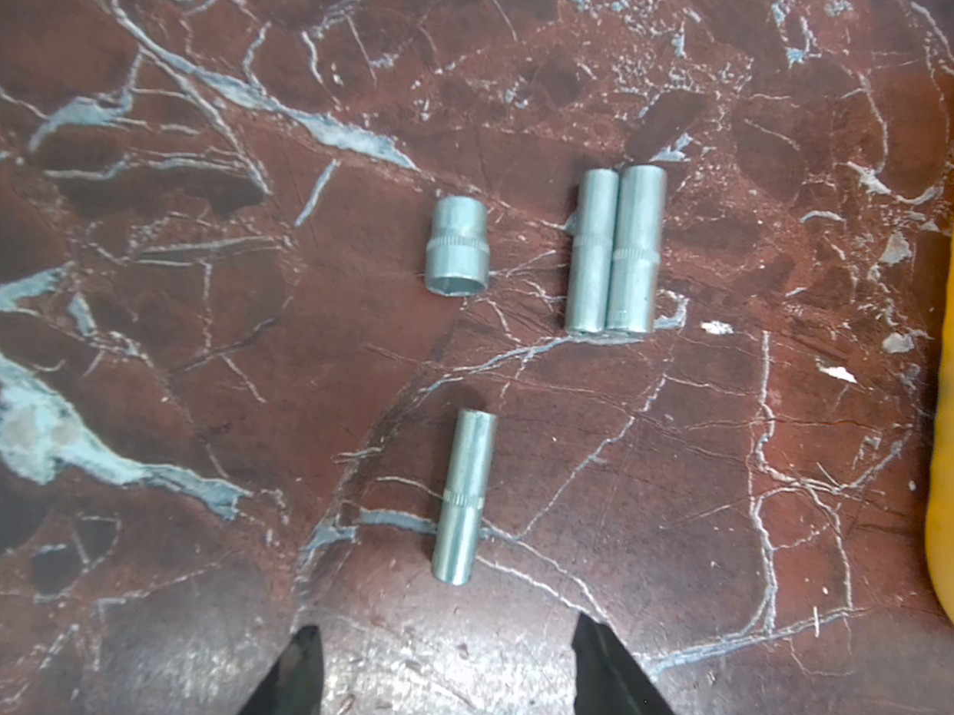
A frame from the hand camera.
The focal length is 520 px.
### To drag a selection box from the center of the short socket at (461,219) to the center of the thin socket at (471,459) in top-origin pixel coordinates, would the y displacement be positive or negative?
Positive

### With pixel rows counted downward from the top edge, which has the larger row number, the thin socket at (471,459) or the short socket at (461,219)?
The thin socket

